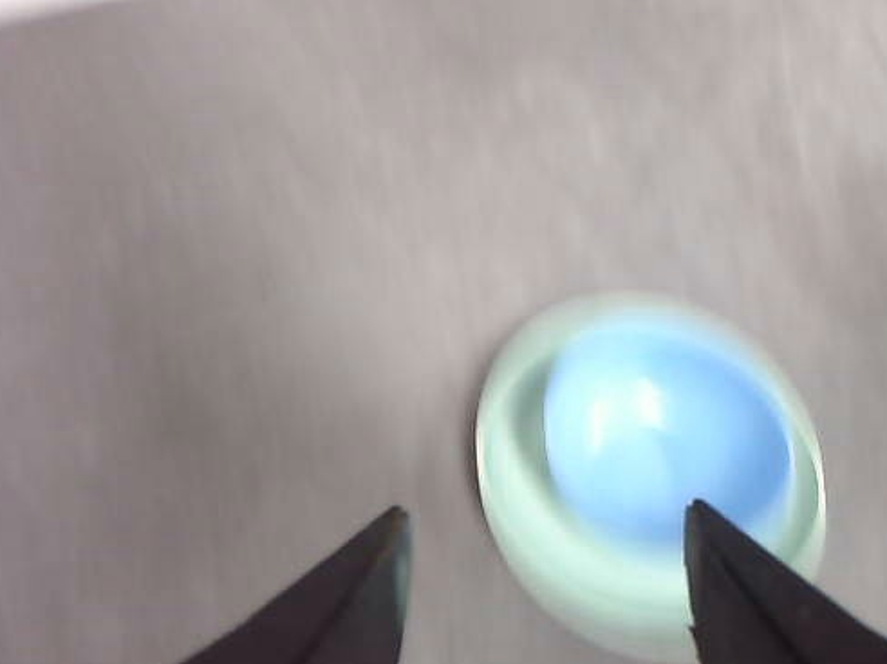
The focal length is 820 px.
Q1. Check the distance from my fingertips to the blue bowl at pixel 667,435. (in centimetres) A rough figure will do. Reply in plain English.
A1. The fingertips are 37 centimetres from the blue bowl at pixel 667,435.

Q2. Give me the range from the camera to the green plate at pixel 649,471. (in centimetres) A rough figure will do. Reply in plain English.
A2. It's roughly 47 centimetres from the lens.

Q3. Gripper needs to go left or right to reach the green plate at pixel 649,471? Reply in plain English.
A3. Hmm, right.

